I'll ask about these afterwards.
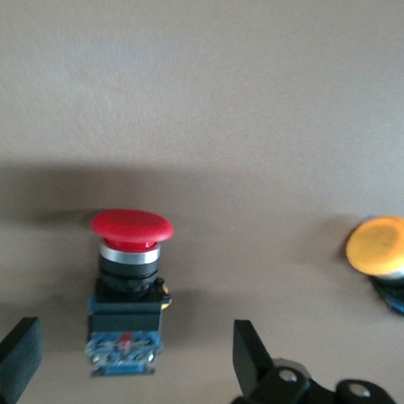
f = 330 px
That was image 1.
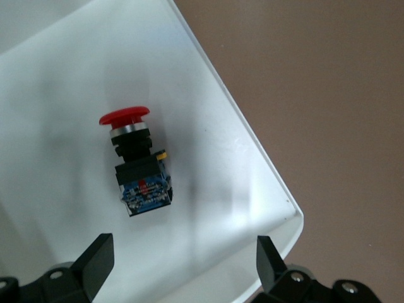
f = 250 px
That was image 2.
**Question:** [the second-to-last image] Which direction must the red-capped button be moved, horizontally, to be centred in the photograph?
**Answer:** Right

